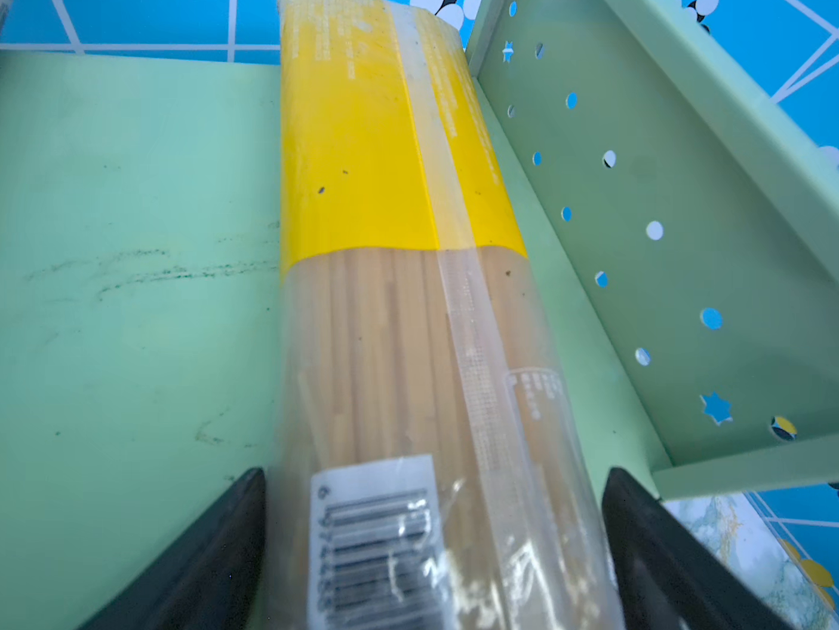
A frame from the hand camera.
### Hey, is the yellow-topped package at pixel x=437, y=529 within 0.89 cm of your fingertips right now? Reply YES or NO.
NO

